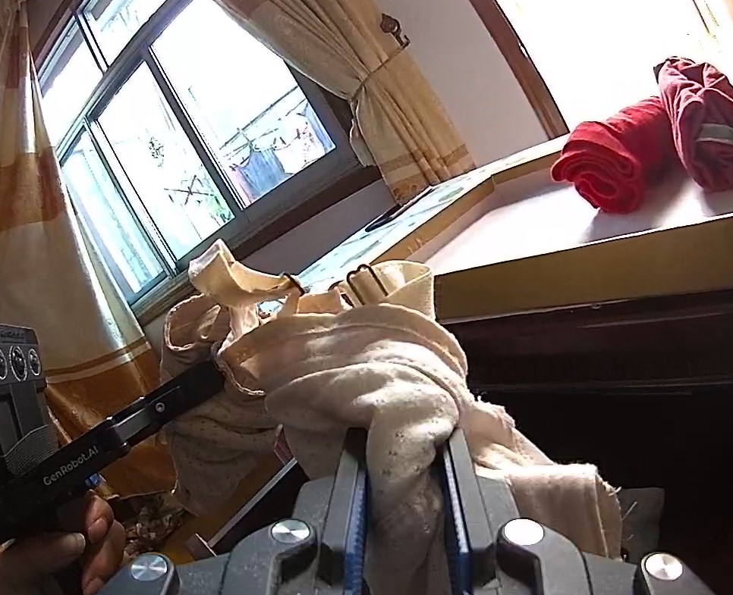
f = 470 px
Taking depth into account, point (133, 186) and point (320, 587) are 241 cm apart.
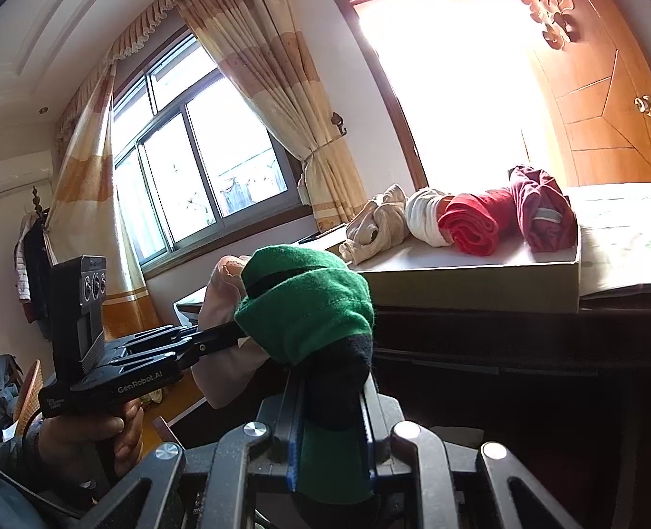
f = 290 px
Taking depth into account, point (505, 251) and point (257, 354) are 25 cm apart.
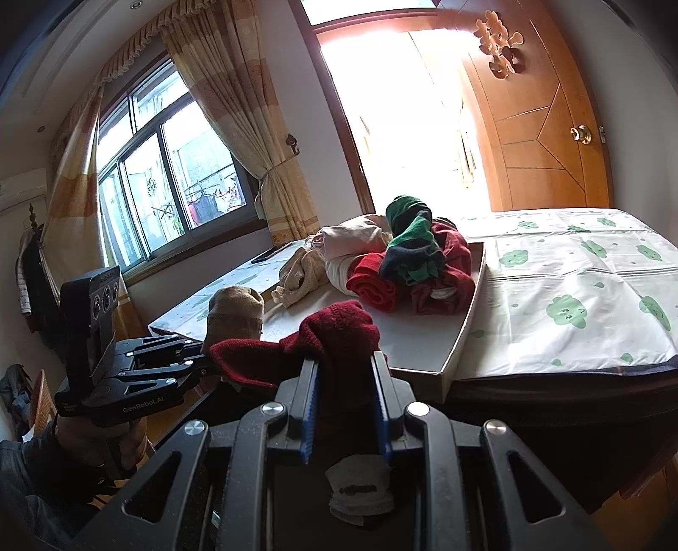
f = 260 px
Taking depth into account, point (177, 313) and point (272, 225) are 80 cm apart.
